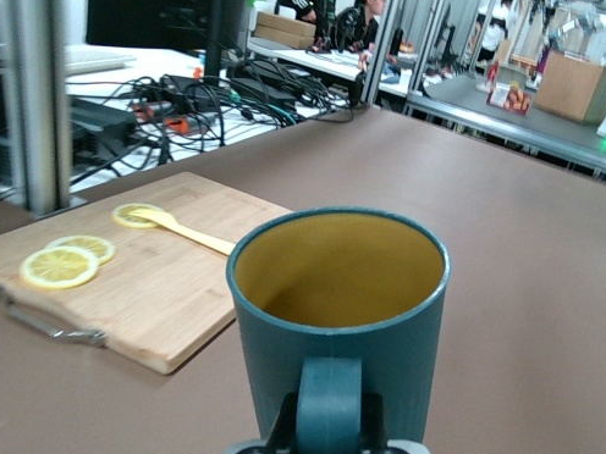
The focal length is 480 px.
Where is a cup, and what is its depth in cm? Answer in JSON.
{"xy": [337, 288], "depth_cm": 20.0}
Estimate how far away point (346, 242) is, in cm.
19.4
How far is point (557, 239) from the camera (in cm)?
90.6
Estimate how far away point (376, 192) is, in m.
0.882
